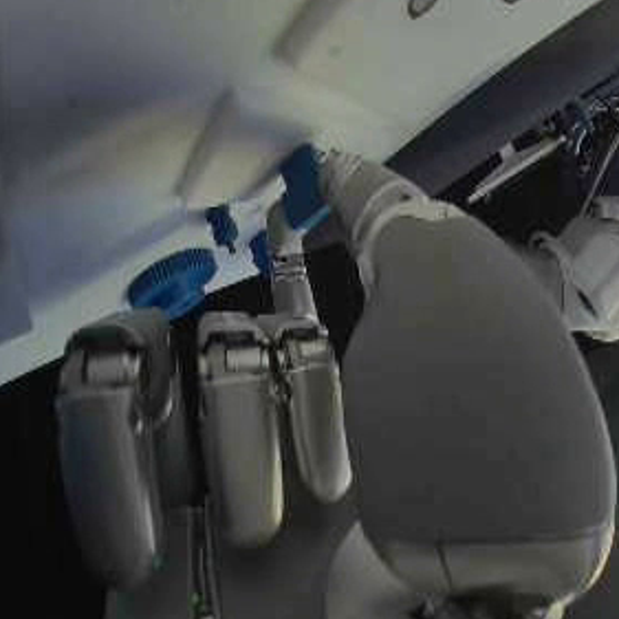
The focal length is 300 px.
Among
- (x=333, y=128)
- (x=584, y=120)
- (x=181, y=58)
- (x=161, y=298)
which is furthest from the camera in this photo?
(x=584, y=120)

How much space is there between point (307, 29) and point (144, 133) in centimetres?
5.3

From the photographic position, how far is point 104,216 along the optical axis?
0.320ft

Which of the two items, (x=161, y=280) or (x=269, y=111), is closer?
(x=269, y=111)

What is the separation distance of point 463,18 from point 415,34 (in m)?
0.024

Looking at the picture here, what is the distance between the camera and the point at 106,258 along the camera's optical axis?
124 mm

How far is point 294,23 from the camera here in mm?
68

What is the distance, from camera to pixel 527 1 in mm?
78

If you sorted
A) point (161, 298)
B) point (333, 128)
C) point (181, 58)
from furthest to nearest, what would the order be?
point (161, 298)
point (333, 128)
point (181, 58)

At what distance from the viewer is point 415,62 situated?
10.2 centimetres

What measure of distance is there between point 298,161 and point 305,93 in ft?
0.105

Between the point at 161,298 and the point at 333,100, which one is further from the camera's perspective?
the point at 161,298

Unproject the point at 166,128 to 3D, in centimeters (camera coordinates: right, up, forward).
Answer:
(-4.6, 4.3, 8.0)

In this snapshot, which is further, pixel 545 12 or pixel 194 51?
pixel 545 12

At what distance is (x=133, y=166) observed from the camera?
0.085 meters

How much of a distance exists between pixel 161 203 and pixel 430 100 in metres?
0.147

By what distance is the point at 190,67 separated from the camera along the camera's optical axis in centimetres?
6.5

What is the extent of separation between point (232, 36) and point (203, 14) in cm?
1.1

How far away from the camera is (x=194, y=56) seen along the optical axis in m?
0.063

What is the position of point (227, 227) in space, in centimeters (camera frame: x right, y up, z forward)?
(-4.3, 3.4, 15.2)

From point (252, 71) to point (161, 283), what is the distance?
118mm

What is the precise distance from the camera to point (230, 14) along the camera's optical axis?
5.7 cm

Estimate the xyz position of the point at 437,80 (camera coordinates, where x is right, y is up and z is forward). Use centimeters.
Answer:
(6.3, 9.4, 12.4)
